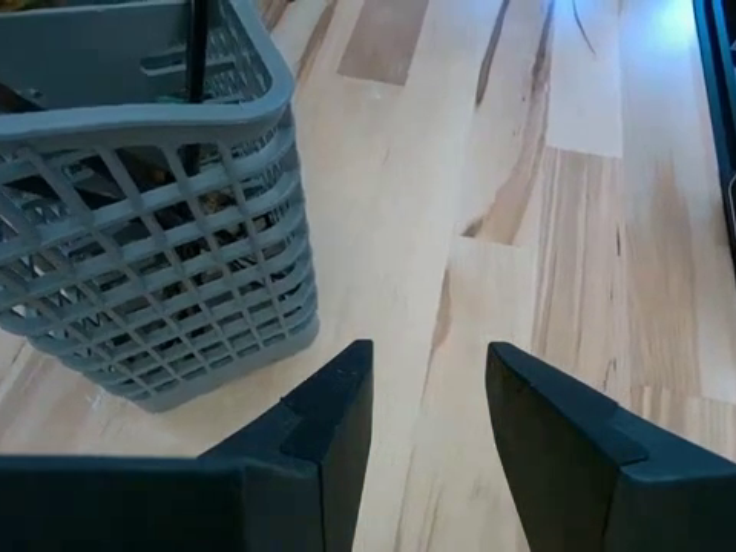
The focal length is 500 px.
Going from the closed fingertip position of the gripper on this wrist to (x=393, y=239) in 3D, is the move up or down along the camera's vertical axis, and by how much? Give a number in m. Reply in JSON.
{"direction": "up", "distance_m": 0.039}

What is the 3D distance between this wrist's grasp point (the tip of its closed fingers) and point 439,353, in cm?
12.1

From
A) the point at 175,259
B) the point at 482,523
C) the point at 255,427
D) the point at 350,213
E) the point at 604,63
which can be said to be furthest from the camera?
the point at 604,63

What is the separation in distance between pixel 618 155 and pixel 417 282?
151 mm

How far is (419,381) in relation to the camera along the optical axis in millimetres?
220

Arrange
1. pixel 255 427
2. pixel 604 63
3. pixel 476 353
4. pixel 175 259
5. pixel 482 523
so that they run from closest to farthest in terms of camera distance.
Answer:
pixel 255 427
pixel 175 259
pixel 482 523
pixel 476 353
pixel 604 63

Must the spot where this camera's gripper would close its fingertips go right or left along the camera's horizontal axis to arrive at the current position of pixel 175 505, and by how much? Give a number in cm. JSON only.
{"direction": "left", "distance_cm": 2.5}

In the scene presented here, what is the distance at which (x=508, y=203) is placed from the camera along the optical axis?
271 millimetres

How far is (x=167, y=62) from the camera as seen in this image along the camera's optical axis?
182 millimetres

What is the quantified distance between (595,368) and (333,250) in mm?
137

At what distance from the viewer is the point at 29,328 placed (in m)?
0.139

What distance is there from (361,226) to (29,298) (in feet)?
0.525

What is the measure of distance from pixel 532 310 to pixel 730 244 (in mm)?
120

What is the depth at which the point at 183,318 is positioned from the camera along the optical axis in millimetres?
171

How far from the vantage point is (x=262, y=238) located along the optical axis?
14.7 centimetres

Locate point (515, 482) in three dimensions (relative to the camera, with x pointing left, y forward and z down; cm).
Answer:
(-2.6, 8.7, 3.6)

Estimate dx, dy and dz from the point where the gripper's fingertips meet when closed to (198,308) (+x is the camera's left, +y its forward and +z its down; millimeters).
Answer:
(69, 61, -9)

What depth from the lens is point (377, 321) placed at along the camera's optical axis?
23.5 centimetres

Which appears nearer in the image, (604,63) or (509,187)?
(509,187)

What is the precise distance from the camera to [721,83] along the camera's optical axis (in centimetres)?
32.4

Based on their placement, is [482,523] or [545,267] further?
[545,267]

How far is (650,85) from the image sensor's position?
32.3 cm

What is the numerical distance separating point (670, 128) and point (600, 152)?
54 mm

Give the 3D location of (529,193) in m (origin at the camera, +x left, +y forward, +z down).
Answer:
(-0.090, 0.275, -0.045)

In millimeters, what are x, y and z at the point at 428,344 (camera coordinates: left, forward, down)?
(-28, 229, 32)

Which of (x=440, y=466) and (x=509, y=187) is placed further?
(x=509, y=187)
